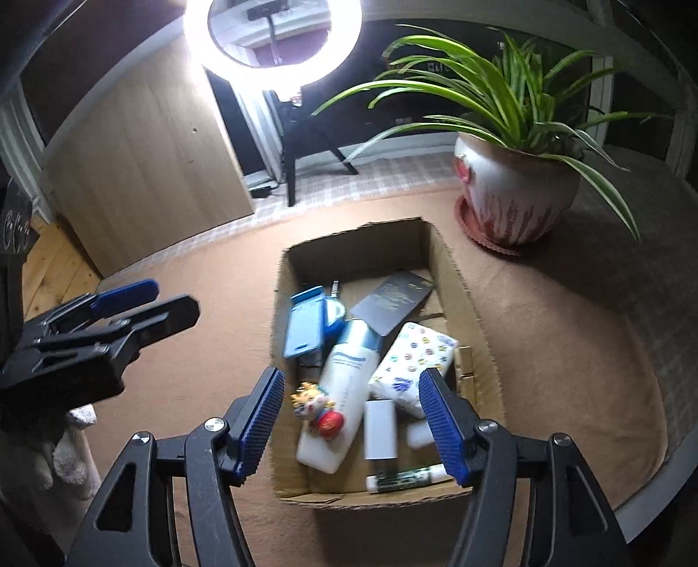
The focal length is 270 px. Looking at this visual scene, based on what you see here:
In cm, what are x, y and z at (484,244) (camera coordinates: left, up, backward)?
(-17.0, 7.2, -30.9)

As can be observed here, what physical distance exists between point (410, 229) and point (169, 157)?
46.3 cm

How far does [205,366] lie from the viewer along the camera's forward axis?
30.0cm

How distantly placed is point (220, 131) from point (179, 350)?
368mm

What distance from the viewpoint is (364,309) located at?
0.269 meters

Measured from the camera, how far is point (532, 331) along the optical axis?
0.240 metres

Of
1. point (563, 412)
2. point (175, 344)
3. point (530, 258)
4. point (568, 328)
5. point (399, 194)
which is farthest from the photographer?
point (399, 194)

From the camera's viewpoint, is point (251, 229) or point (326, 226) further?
point (251, 229)

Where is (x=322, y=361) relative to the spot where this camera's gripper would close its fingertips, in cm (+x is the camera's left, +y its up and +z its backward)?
(2.8, -2.1, -12.5)

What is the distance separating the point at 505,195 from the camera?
0.739 ft

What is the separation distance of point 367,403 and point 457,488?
9.5 centimetres

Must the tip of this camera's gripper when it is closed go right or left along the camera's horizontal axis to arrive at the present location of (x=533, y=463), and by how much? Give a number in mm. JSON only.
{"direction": "right", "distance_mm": 54}

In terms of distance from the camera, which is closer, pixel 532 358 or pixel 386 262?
pixel 532 358

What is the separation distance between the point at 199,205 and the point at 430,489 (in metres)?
0.573

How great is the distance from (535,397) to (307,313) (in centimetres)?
24.2

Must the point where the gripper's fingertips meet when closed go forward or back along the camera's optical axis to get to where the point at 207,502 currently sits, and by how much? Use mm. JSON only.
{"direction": "back", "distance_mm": 83}

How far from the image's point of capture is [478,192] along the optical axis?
25.3 centimetres

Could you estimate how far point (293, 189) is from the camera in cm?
44.9

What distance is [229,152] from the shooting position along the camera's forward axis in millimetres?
391

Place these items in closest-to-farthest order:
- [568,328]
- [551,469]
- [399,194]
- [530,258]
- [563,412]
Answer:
1. [551,469]
2. [563,412]
3. [568,328]
4. [530,258]
5. [399,194]

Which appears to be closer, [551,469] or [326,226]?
[551,469]

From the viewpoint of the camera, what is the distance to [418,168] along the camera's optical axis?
462 mm

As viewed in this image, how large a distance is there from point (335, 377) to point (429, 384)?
13.4 cm

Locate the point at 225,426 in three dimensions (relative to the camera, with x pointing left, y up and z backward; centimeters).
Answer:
(4.2, -4.2, -7.6)

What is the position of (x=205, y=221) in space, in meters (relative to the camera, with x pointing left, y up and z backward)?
(0.299, 0.164, -0.480)

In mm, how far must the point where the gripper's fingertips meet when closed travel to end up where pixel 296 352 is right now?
116

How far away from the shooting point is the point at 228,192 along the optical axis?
44.4cm
